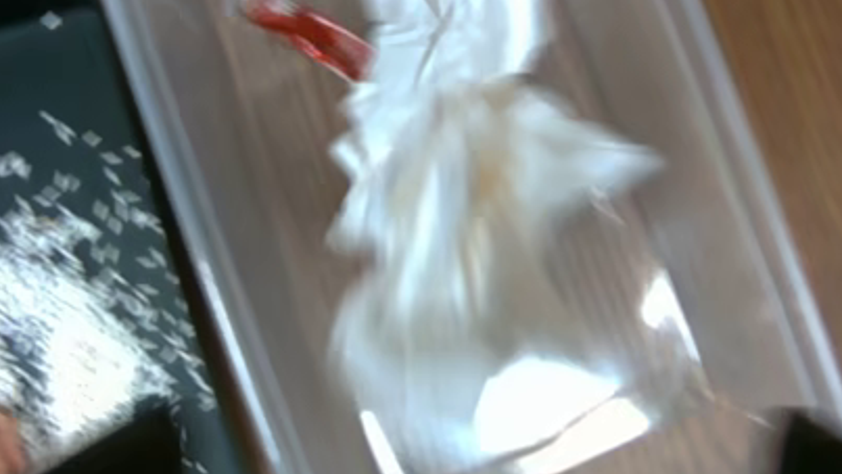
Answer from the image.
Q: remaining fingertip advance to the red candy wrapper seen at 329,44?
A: 24.9 centimeters
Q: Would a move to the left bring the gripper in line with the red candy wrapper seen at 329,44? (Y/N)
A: Y
